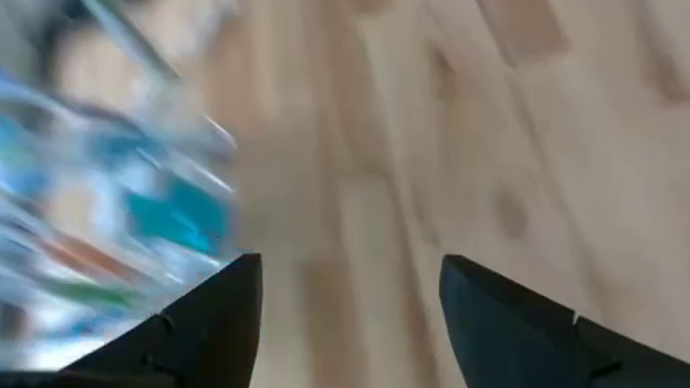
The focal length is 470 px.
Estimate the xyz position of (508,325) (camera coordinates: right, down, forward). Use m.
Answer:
(0.027, 0.022, 0.079)

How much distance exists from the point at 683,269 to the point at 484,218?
4.10 inches

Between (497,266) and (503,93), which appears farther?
(503,93)

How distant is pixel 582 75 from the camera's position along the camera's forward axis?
1.021 ft

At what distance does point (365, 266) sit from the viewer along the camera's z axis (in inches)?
12.67

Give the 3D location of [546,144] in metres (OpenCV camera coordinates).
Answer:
(0.127, -0.031, 0.304)

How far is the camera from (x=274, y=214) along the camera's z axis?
367 millimetres

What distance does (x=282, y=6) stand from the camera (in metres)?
0.45

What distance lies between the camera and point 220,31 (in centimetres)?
47.4

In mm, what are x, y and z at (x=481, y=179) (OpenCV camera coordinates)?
(89, -9, 313)

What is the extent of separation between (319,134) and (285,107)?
1.90 inches

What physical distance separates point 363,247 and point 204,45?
0.948 ft

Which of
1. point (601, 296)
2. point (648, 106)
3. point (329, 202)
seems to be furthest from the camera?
point (329, 202)

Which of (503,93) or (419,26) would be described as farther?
(419,26)

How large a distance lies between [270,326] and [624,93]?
27.7cm

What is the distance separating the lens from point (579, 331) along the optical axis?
0.235 feet

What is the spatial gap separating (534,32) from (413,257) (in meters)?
0.18

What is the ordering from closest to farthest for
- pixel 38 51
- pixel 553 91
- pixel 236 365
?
pixel 236 365 → pixel 553 91 → pixel 38 51

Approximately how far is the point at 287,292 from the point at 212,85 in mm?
226

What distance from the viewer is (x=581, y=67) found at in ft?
1.03

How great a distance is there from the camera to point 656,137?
0.28 meters

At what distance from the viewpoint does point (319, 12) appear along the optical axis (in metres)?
0.43

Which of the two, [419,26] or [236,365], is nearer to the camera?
[236,365]
